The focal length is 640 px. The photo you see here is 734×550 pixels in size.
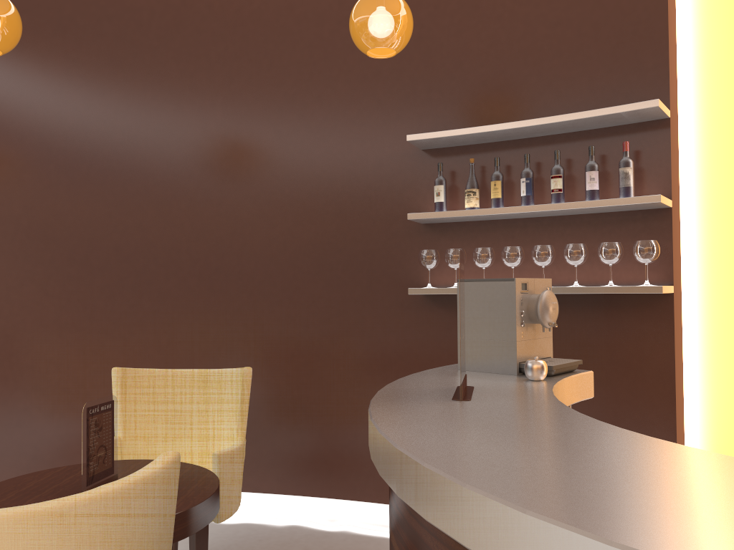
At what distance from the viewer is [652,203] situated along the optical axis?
2.97m

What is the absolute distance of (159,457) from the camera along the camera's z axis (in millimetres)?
1503

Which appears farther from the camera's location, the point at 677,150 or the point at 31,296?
the point at 31,296

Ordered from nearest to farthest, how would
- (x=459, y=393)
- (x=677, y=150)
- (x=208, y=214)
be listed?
(x=459, y=393) < (x=677, y=150) < (x=208, y=214)

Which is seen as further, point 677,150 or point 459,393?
point 677,150

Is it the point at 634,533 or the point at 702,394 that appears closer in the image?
the point at 634,533

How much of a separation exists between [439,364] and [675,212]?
1.51 metres

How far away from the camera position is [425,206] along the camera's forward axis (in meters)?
3.80

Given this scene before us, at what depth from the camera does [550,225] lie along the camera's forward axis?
3.47m

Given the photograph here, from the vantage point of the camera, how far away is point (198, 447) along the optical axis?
11.0 ft

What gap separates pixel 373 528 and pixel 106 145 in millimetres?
3032

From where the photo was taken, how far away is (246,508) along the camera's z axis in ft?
13.4

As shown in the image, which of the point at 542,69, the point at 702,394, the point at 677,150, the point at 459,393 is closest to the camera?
the point at 459,393

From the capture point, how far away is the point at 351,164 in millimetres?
3974

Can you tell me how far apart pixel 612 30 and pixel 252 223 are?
2380 millimetres

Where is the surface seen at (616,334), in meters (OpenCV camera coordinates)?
(1.28, 0.30, 3.28)

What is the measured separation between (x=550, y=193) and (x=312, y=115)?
5.29 feet

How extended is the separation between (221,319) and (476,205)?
5.96 ft

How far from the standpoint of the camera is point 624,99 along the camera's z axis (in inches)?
129

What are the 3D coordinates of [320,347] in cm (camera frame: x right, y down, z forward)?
(-30, 46, 401)

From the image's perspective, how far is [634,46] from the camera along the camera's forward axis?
325 centimetres

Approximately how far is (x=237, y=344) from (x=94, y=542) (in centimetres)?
285

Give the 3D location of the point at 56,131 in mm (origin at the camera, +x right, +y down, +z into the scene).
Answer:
(-2111, -979, 4328)
